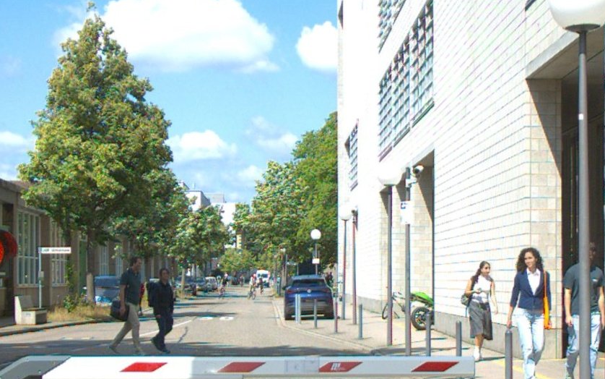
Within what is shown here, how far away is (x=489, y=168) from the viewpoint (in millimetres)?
24325

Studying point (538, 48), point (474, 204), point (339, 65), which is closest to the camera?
point (538, 48)

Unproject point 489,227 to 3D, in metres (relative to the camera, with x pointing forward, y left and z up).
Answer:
(24.31, -3.89, -0.75)

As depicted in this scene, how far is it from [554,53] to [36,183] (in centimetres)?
2548

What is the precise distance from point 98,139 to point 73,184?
476 cm

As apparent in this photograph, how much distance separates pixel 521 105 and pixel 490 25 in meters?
3.59

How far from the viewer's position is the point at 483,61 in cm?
2501

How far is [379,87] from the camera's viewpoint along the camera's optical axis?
47992 millimetres

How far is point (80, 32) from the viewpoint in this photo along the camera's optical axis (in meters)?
46.7

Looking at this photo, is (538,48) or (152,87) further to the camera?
(152,87)

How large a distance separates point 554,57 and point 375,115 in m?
31.5

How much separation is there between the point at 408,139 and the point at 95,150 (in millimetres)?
11607

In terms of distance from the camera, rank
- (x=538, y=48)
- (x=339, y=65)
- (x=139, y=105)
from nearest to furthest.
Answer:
(x=538, y=48), (x=139, y=105), (x=339, y=65)

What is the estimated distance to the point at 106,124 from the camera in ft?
148

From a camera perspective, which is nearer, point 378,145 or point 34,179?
point 34,179

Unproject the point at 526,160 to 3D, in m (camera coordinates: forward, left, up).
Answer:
(20.85, -3.99, 0.48)

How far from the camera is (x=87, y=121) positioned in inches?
1767

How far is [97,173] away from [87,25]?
24.3 feet

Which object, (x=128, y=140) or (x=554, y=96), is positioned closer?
(x=554, y=96)

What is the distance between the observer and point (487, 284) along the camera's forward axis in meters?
20.7

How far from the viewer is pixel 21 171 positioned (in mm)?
40083

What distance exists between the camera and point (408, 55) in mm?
39355

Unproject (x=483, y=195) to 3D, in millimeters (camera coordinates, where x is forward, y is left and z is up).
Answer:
(24894, -3857, -136)
